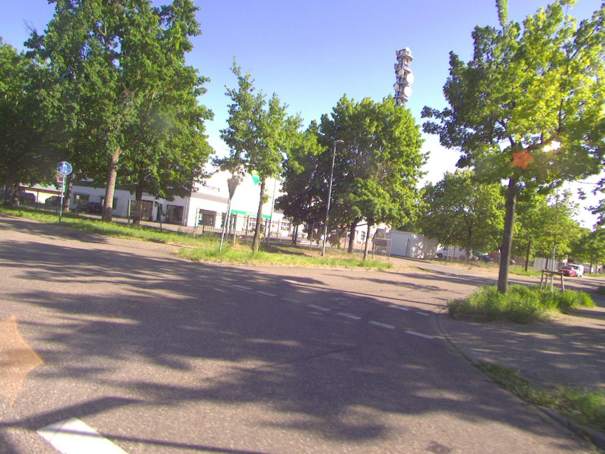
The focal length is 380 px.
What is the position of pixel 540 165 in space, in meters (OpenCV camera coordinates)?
(5.54, -1.39, 8.57)

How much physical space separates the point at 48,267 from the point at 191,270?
344 cm

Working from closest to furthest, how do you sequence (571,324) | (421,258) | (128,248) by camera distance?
(571,324)
(128,248)
(421,258)

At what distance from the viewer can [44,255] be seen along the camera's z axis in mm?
11097

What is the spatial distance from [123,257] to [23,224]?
8.07 m

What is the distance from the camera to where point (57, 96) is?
57.6 feet

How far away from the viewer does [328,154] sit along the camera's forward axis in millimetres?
26361

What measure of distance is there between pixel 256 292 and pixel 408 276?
12365mm

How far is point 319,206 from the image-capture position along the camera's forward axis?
26707 millimetres

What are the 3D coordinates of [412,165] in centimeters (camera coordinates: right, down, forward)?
(797, -423, 2710)

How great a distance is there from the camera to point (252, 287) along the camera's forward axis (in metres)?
9.37

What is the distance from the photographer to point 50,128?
21884mm

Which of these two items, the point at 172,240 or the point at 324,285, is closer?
the point at 324,285

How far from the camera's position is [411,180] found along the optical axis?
85.1 ft

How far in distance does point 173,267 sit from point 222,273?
5.19 feet

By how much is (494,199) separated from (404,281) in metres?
25.4

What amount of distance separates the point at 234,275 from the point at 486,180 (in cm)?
775

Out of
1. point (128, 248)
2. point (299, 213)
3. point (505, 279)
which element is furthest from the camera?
point (299, 213)

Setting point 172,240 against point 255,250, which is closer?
point 255,250

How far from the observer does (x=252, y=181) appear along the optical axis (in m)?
22.3

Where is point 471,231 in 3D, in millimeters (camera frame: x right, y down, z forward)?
(18964, 526, 41560)

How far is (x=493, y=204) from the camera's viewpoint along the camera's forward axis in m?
37.2

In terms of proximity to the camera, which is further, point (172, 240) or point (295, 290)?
point (172, 240)
